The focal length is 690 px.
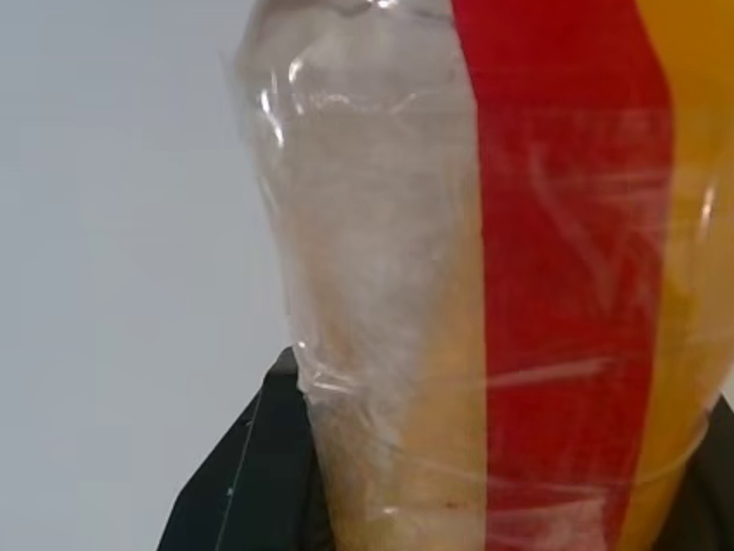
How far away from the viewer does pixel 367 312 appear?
61mm

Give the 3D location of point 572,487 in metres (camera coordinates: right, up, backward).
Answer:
(0.019, -0.019, -0.060)

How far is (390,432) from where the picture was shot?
0.063m

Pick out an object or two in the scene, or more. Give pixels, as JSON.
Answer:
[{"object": "bottle", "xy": [547, 290]}]

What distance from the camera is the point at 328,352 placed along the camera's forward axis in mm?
65

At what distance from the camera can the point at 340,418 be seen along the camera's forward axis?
0.066 meters

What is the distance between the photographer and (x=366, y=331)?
62 millimetres

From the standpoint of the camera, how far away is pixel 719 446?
6.5 cm

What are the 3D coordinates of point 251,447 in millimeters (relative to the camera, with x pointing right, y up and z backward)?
(-11, -17, -68)

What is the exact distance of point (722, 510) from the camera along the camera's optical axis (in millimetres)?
59

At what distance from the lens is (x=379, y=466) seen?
65 mm
